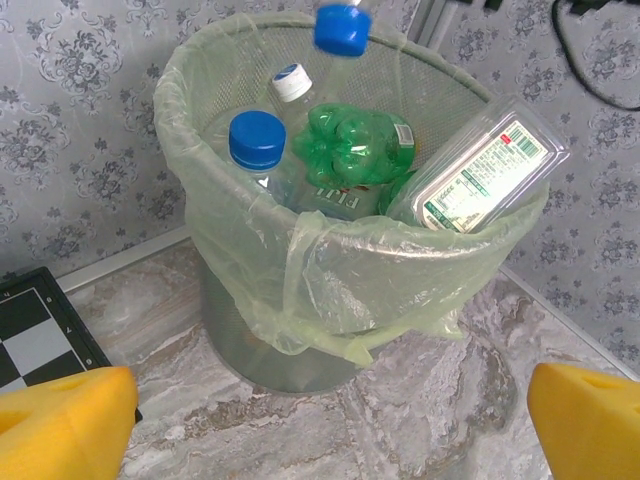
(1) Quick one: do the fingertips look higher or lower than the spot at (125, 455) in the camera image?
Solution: higher
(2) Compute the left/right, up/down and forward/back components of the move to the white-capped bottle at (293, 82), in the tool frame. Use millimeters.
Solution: 32 millimeters to the left, 49 millimeters up, 299 millimeters forward
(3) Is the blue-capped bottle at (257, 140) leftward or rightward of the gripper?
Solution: left
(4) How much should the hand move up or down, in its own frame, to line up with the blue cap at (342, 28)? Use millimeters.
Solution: 84 millimeters up
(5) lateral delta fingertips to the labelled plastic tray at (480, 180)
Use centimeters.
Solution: 9 centimeters to the right
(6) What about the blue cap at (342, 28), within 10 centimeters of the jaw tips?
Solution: no
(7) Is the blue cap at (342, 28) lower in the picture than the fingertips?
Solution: no
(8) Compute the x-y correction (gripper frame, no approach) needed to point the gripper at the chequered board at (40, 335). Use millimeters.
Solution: 262 millimeters to the left, 158 millimeters down
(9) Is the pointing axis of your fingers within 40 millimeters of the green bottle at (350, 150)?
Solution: yes
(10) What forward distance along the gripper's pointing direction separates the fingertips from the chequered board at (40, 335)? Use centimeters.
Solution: 21 centimeters
